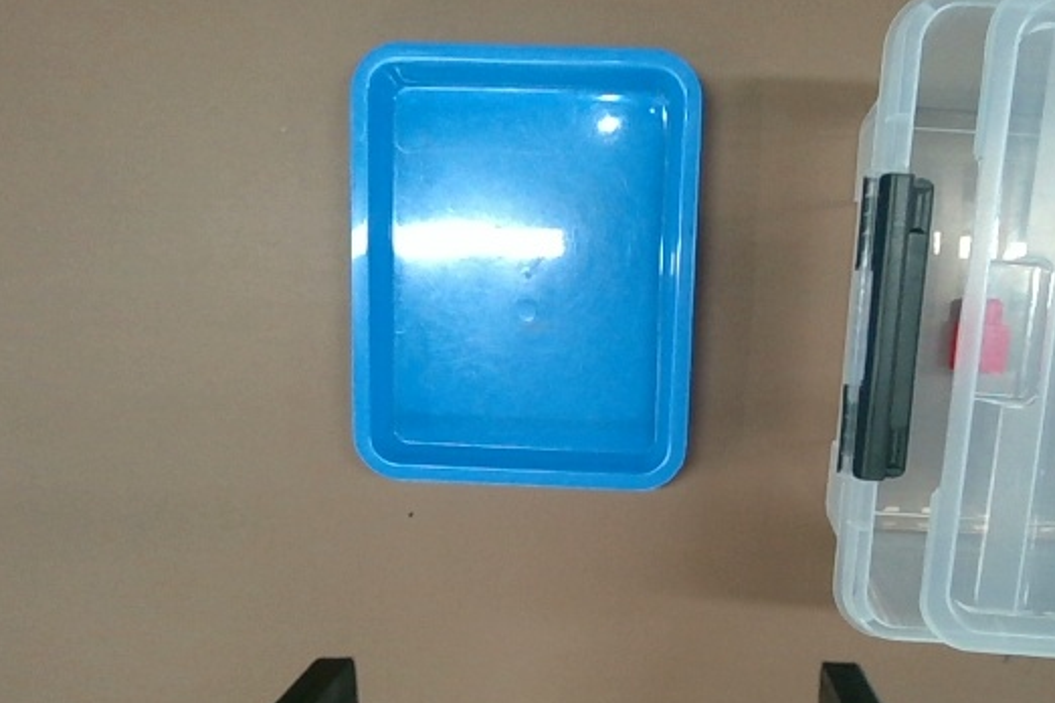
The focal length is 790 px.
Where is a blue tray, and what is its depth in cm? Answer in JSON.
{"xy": [524, 176], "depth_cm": 61.5}
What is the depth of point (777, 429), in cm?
63.9
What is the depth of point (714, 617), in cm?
66.1
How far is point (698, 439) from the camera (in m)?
0.64
